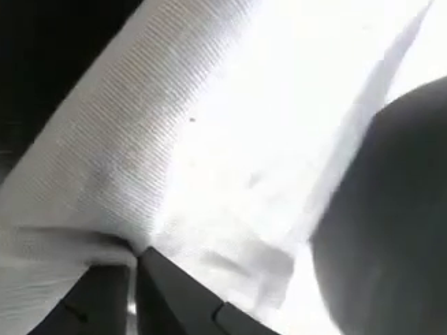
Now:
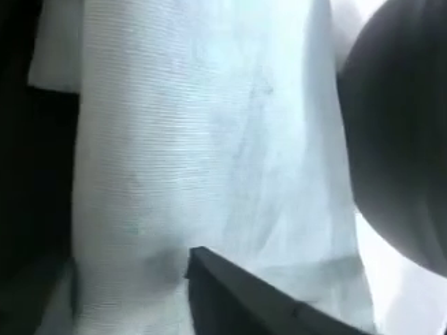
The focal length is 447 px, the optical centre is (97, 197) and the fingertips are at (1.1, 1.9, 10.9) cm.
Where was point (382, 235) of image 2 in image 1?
[318, 279]
